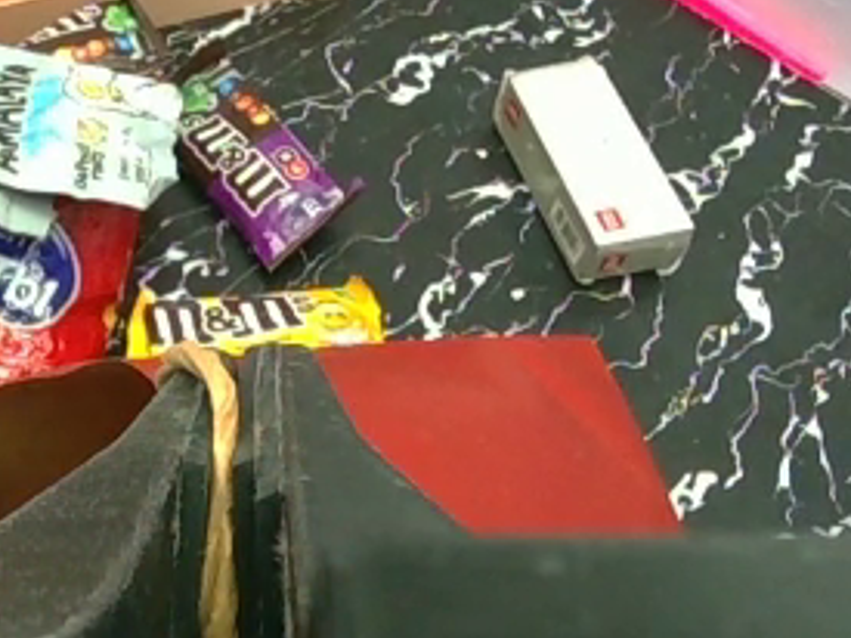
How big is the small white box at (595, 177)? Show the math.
Actual size ≈ 11.9 cm
Edge pixels: (539, 70), (644, 270)
Size in pixels = √((644 − 539)² + (270 − 70)²) = 226 px
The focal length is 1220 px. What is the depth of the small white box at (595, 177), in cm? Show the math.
Distance from the camera = focal length × actual size ÷ size in pixels = 1220 × 11.9 ÷ 226 = 64.2 cm
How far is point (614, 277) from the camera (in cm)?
60.3
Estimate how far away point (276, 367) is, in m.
0.138
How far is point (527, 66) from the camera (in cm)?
69.1
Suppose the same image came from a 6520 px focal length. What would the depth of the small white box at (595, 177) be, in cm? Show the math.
Distance from the camera = focal length × actual size ÷ size in pixels = 6520 × 11.9 ÷ 226 = 343.3 cm
